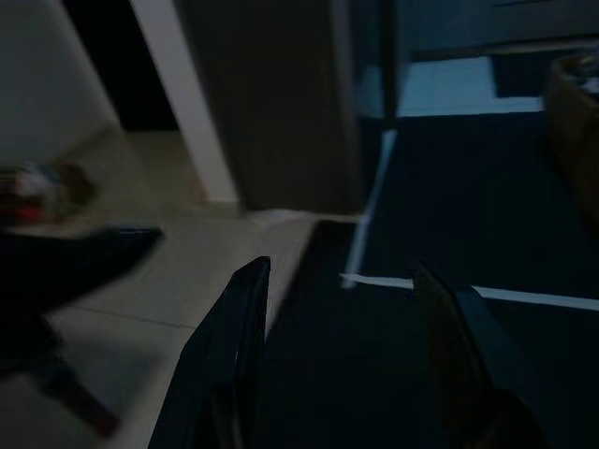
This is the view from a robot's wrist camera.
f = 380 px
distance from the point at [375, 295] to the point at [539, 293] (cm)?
40.0 cm
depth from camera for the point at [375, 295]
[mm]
1034 mm
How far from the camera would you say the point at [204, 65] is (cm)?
114.6 cm
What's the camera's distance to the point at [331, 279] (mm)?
1106 mm
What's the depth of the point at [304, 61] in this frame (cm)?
104.7 cm
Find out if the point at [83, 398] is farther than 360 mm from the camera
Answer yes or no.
yes
